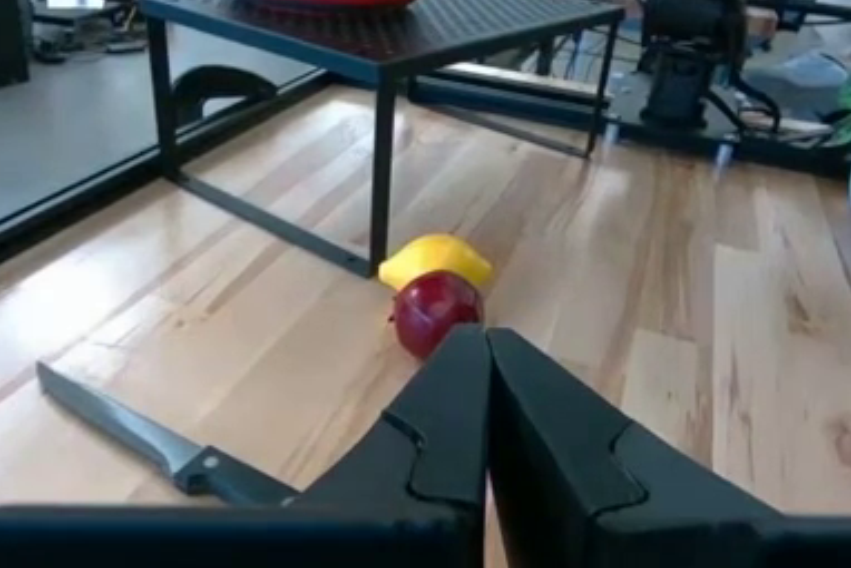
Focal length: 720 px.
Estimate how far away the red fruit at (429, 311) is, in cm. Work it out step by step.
True size: about 4.5 cm
Endpoints: (397, 333), (469, 285)
Size in the image = sqrt((469 - 397)^2 + (333 - 285)^2) = 87 px
Distance from the camera = focal length * true size / size in the image = 720 * 4.5 / 87 = 37.2 cm
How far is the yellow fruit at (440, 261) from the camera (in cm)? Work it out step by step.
True size: about 6.1 cm
Endpoints: (381, 264), (483, 259)
Size in the image = sqrt((483 - 381)^2 + (264 - 259)^2) = 102 px
Distance from the camera = focal length * true size / size in the image = 720 * 6.1 / 102 = 43.1 cm
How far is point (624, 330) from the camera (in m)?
0.428
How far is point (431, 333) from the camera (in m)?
0.366
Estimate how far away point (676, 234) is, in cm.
55.6
